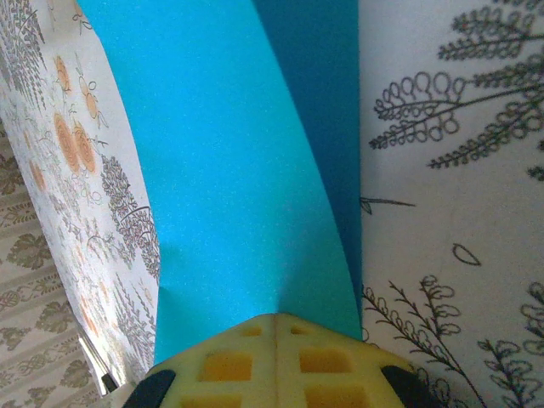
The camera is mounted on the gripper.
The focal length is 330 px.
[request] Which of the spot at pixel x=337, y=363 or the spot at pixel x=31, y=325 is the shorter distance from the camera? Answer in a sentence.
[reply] In the comparison between the spot at pixel x=337, y=363 and the spot at pixel x=31, y=325, the closer to the camera is the spot at pixel x=337, y=363.
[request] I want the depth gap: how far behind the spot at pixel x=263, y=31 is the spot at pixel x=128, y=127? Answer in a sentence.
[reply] The depth gap between the spot at pixel x=263, y=31 and the farther spot at pixel x=128, y=127 is 0.068 metres.
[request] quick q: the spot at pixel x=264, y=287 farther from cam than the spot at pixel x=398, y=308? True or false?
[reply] true
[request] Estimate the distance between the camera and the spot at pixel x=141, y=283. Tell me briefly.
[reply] The spot at pixel x=141, y=283 sits 0.188 metres from the camera.
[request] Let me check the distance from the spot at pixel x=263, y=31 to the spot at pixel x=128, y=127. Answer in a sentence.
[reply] A straight line from the spot at pixel x=263, y=31 to the spot at pixel x=128, y=127 would be 0.088 metres long.
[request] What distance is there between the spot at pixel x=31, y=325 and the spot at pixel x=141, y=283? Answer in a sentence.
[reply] The segment joining the spot at pixel x=31, y=325 and the spot at pixel x=141, y=283 has a length of 0.578 metres.
